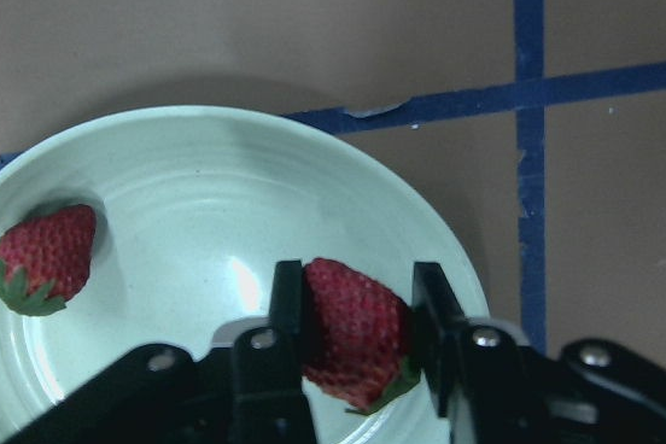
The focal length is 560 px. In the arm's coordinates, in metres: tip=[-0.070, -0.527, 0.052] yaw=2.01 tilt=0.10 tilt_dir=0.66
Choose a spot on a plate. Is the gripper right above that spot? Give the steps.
Plate: pixel (206, 194)
Spot straight below the gripper: (360, 294)
Offset right in the image: about -0.051 m
Offset up in the image: about 0.014 m
Image right, in the arm's axes = (cos(yaw), sin(yaw)) = (cos(2.01), sin(2.01)) = (-0.425, 0.905)
Image up, in the arm's axes = (-sin(yaw), cos(yaw)) = (-0.905, -0.425)
Move = offset right * image right + offset up * image up = -0.051 * (-0.425, 0.905) + 0.014 * (-0.905, -0.425) = (0.009, -0.052) m
Goal = tip + move = (-0.070, -0.527) + (0.009, -0.052) = (-0.061, -0.579) m
Distance to move = sqrt(0.009^2 + (-0.052)^2) = 0.053 m
Lined up (within 0.02 m)? 0.053 >= 0.02, so no
